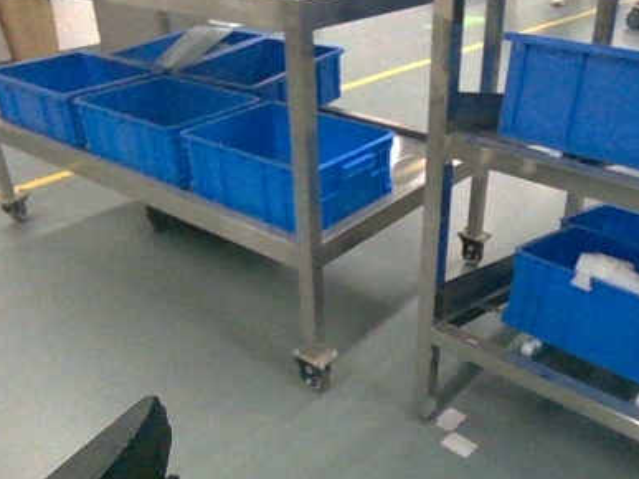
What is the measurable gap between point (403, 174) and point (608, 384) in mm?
763

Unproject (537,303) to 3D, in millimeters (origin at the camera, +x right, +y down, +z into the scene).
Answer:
(434, 127, 1289)

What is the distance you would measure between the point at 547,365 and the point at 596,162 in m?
0.48

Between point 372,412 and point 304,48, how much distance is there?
0.81m

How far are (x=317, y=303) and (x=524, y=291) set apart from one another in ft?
1.50

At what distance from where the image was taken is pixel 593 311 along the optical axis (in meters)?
1.21

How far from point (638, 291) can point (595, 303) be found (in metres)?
0.08

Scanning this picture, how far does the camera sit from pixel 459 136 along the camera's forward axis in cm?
115.9

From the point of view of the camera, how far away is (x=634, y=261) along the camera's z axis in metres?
1.44

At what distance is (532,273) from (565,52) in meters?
0.44

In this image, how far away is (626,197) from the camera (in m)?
0.96

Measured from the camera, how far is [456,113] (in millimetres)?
1162

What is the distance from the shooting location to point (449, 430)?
1.45 meters

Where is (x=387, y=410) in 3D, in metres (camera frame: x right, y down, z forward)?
(0.158, 0.397, 1.522)

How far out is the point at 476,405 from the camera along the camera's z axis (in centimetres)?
152.0

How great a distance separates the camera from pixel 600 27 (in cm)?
158.4

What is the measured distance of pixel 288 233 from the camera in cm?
150.3

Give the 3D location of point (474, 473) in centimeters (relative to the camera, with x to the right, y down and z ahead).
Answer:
(32.2, 48.8, 134.2)
